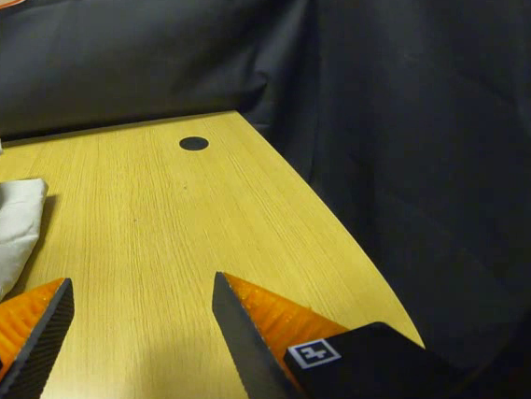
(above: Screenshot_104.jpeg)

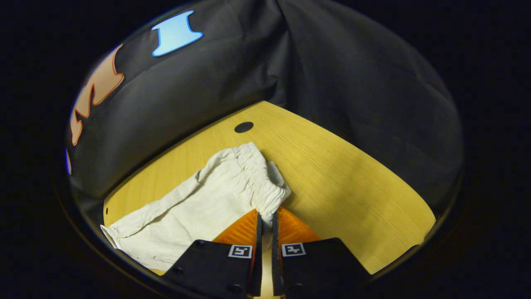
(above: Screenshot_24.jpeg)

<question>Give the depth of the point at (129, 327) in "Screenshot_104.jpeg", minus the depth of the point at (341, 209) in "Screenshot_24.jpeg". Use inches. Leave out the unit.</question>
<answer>5</answer>
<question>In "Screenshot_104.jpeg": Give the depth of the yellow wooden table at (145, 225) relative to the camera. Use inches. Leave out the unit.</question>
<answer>15</answer>
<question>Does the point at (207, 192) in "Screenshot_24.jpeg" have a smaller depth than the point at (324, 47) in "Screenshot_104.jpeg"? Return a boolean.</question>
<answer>true</answer>
